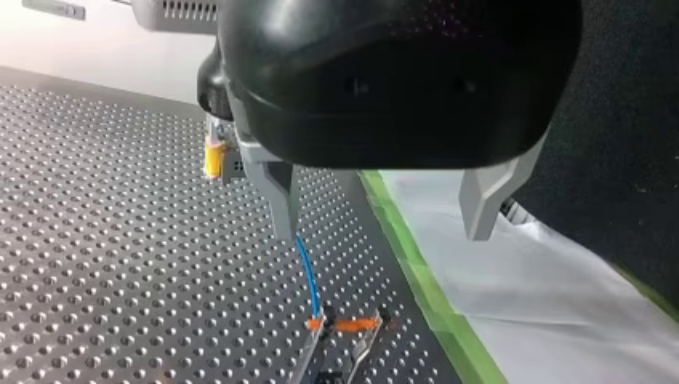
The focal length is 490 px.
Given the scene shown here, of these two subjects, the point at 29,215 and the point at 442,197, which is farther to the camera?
the point at 442,197

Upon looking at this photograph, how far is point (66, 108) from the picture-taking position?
62.9 centimetres

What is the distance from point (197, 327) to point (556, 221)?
0.652 meters

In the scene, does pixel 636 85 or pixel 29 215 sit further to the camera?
pixel 636 85

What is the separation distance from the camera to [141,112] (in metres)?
0.687

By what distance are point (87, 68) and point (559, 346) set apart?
3.533 ft

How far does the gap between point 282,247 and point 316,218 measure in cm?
8.6

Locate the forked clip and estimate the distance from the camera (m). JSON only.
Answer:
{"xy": [345, 325], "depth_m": 0.198}

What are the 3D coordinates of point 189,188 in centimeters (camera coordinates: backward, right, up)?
(-56.0, -17.8, 2.2)

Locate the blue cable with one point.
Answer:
(308, 276)

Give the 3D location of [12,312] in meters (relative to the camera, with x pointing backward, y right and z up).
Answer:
(-0.345, -0.236, -0.075)

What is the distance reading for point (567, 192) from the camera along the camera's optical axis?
2.641ft

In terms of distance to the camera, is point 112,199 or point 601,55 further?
point 601,55

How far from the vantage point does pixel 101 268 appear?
40.9cm

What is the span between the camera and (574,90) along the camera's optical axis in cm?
78.3

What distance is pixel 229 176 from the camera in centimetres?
36.5

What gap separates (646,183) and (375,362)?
21.62 inches

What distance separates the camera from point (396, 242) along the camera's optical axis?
605 millimetres

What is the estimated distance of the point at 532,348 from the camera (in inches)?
20.12
